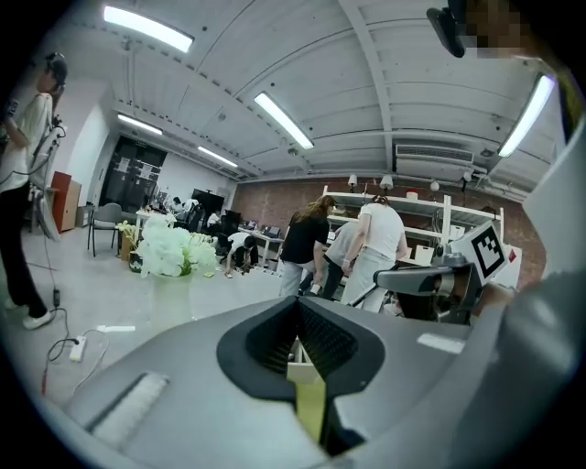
point column 246, row 204 depth ... 4.89 m
point column 401, row 172 depth estimate ... 2.08 m
point-to-point distance point column 208, row 177–point column 255, row 206 ... 2.15 m
camera-to-point column 373, row 122 distance ... 1.59 m
closest between point column 385, row 128 and point column 255, row 206 ... point column 385, row 128
deeper object, point column 306, row 151 vs point column 208, row 177 ... point column 208, row 177
